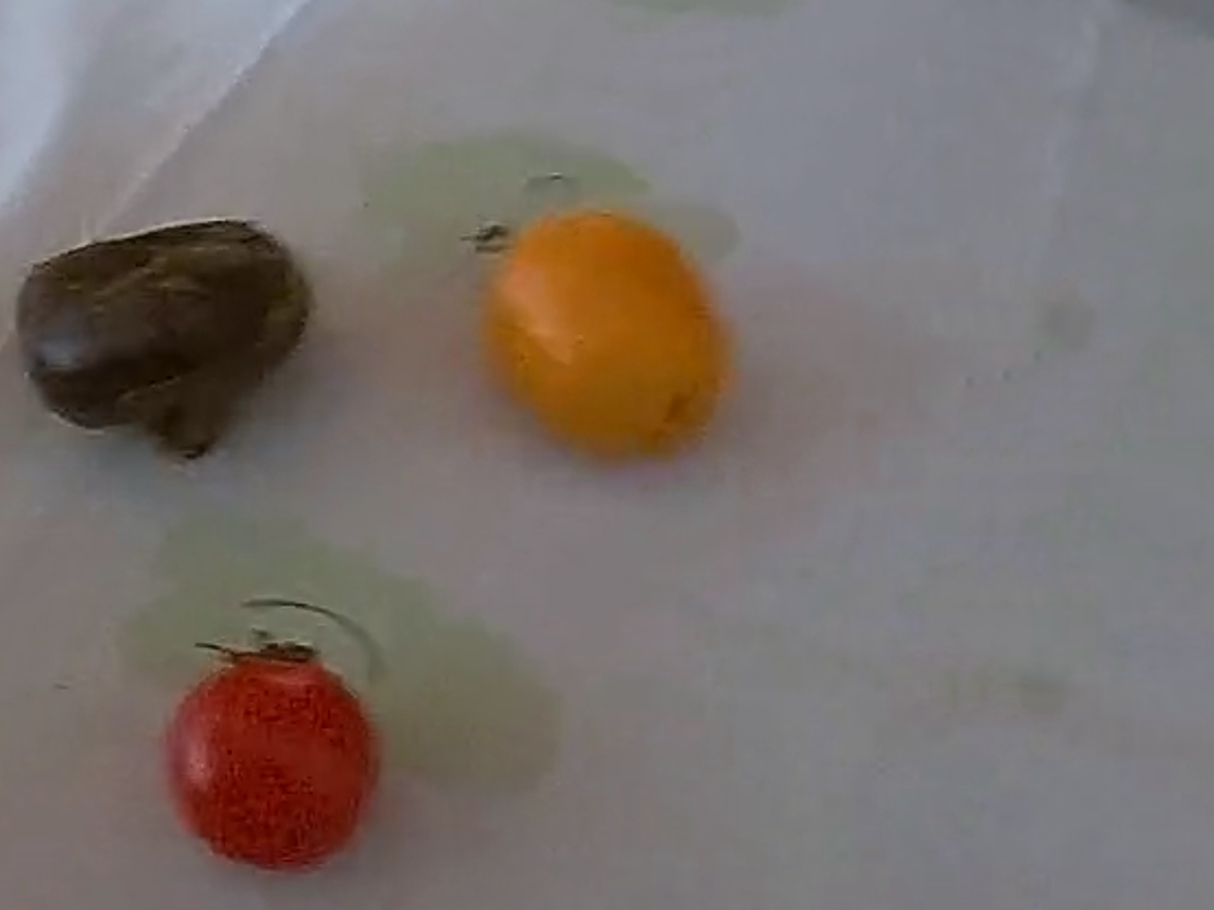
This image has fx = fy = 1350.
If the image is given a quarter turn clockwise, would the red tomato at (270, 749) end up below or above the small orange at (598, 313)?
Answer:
above
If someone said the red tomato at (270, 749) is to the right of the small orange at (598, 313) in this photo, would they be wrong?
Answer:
yes
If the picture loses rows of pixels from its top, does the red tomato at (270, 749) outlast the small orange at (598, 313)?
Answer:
yes
